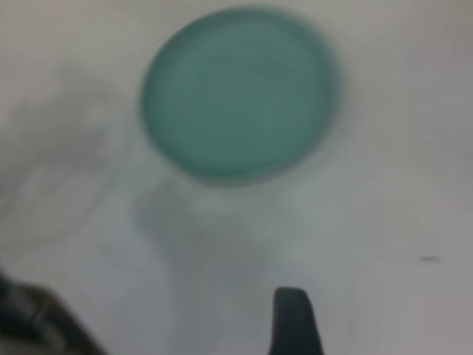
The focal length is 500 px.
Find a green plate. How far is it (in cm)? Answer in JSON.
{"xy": [239, 94], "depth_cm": 50.0}
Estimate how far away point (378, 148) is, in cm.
44.4
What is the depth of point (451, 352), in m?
0.363
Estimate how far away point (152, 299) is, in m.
0.451
